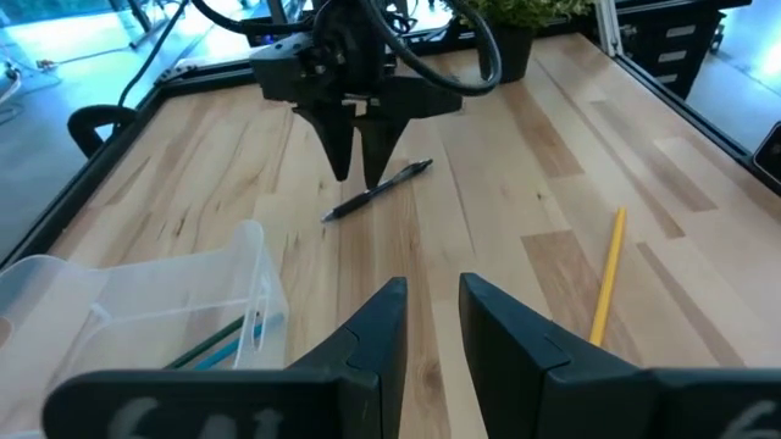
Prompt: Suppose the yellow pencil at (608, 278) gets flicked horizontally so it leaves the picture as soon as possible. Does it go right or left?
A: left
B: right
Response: B

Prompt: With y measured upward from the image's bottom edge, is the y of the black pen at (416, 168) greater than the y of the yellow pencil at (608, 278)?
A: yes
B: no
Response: A

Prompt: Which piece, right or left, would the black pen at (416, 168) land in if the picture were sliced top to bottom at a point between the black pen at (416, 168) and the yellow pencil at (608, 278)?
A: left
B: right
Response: A

